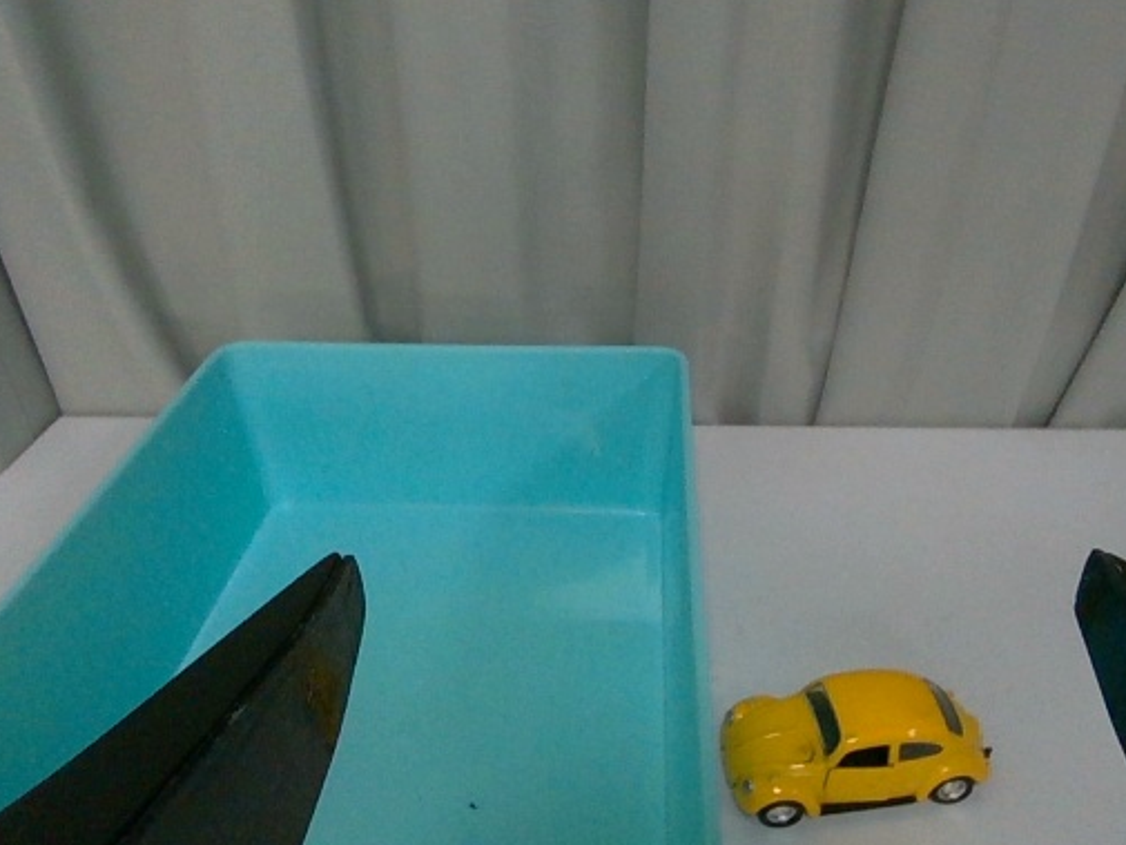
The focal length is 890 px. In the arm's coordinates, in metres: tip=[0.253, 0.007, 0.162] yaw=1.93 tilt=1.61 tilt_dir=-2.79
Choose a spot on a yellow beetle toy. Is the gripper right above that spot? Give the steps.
Yellow beetle toy: at (855, 745)
Spot straight below the gripper: below the picture
Offset right in the picture ≈ 0.082 m
Offset up in the picture ≈ 0.148 m
Picture right, in the arm's axes = (cos(yaw), sin(yaw)) = (cos(1.93), sin(1.93)) = (-0.352, 0.936)
Picture up, in the arm's axes = (-sin(yaw), cos(yaw)) = (-0.936, -0.352)
Move = offset right · picture right + offset up · picture up = 0.082 · (-0.352, 0.936) + 0.148 · (-0.936, -0.352) = (-0.167, 0.025) m
Goal = tip + move = (0.253, 0.007) + (-0.167, 0.025) = (0.086, 0.032) m
Distance to move = √((-0.167)² + 0.025²) = 0.169 m
Lined up (within 0.02 m)? 0.169 ≥ 0.02, so no
